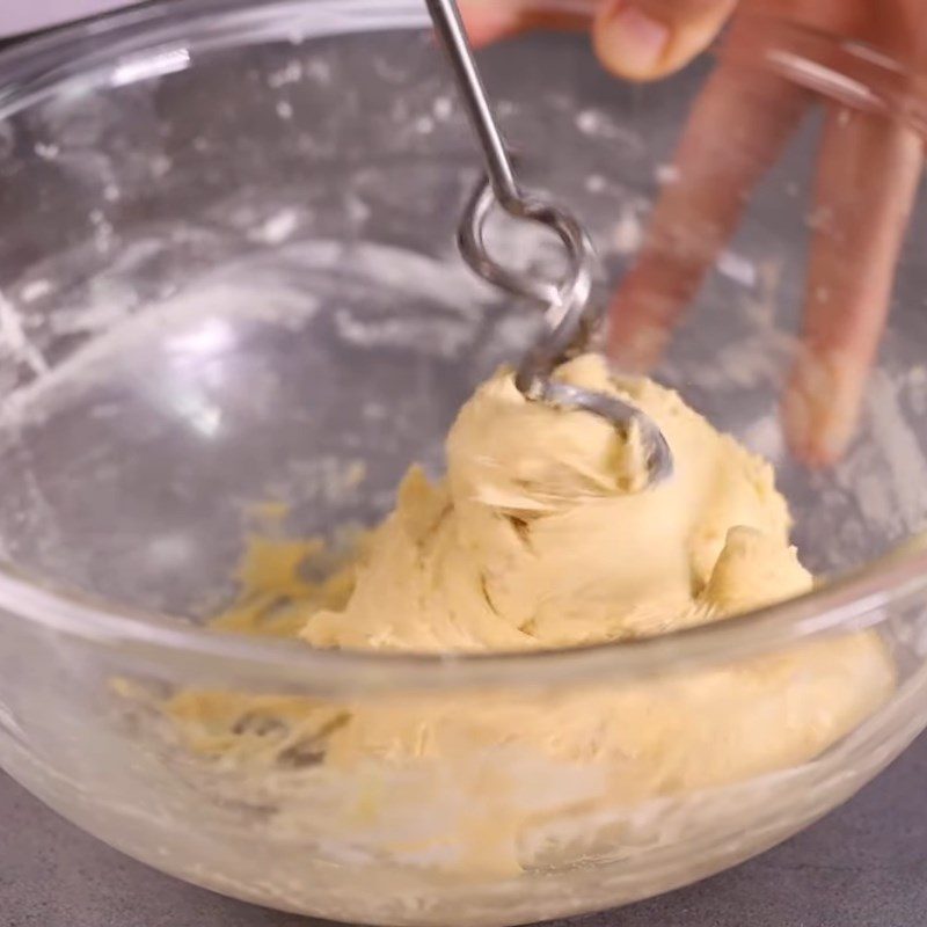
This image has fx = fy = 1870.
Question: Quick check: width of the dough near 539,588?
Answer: 14.5 centimetres

